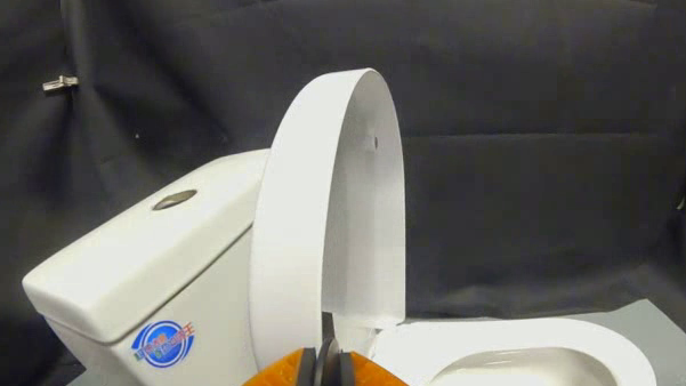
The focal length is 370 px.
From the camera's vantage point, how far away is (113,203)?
0.962m

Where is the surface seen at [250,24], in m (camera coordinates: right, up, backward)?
(-0.204, 0.434, -0.743)

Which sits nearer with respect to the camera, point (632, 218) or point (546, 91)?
point (546, 91)

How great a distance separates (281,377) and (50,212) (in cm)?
103.3

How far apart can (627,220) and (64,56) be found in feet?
5.358

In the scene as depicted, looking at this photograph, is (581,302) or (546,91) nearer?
(546,91)

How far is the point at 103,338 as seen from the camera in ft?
0.571

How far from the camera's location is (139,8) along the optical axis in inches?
29.40

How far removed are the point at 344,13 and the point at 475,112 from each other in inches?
14.61

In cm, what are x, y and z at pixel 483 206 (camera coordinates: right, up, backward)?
(33.3, -3.5, -84.5)

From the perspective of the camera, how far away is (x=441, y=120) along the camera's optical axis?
2.547 feet

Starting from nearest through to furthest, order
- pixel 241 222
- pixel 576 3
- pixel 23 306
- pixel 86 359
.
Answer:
pixel 86 359 < pixel 241 222 < pixel 576 3 < pixel 23 306

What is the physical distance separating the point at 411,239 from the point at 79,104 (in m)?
0.997

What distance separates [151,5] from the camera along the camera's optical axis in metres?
0.741

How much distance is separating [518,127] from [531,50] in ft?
0.651

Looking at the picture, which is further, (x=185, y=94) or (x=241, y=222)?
(x=185, y=94)

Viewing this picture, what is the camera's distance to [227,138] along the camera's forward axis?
86.4 cm

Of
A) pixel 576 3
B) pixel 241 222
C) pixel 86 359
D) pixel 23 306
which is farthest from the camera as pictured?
pixel 23 306

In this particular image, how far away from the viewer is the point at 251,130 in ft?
2.774

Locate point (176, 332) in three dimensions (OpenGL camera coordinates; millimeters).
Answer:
(-115, -112, -226)

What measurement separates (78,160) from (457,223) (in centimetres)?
103.1

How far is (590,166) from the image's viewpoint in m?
0.758

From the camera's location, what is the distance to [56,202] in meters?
0.808
